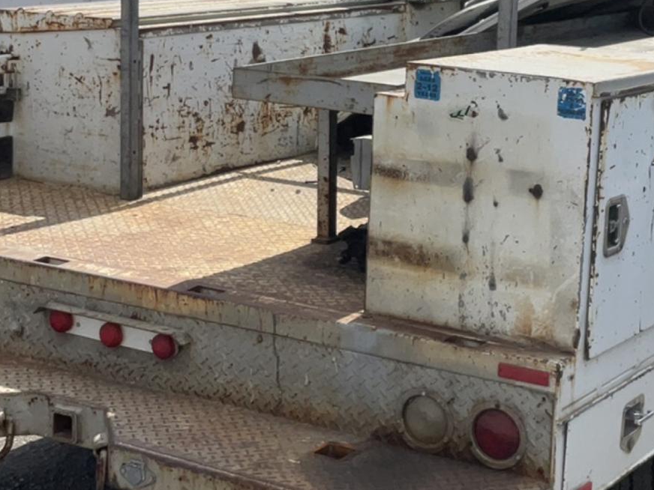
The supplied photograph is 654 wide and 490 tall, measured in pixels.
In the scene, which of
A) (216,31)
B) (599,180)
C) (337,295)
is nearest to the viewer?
(599,180)

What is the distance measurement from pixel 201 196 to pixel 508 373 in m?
1.77

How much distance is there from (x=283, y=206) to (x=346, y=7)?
1110 mm

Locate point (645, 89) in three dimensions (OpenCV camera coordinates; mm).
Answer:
(705, -344, 3245)

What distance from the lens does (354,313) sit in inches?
140

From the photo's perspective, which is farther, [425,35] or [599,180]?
[425,35]

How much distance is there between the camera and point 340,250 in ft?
13.5

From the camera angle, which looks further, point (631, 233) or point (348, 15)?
point (348, 15)

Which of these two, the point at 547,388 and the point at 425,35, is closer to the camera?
the point at 547,388

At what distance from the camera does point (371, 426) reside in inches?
138

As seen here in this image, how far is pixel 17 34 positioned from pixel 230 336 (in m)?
1.54

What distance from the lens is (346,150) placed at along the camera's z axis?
16.3ft

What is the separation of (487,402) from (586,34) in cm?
284

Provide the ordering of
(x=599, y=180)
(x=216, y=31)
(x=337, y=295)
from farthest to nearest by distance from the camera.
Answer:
(x=216, y=31)
(x=337, y=295)
(x=599, y=180)

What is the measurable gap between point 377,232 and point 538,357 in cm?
51

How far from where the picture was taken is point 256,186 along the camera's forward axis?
493 cm

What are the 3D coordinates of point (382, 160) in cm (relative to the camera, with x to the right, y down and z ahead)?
(13, -19, 341)

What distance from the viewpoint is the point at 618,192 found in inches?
127

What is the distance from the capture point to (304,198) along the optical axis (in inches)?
187

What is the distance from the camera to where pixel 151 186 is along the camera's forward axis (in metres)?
4.76

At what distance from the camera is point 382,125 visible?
339 centimetres

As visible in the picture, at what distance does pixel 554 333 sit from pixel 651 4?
120 inches

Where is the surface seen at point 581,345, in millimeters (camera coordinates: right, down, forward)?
(552, 220, 3209)
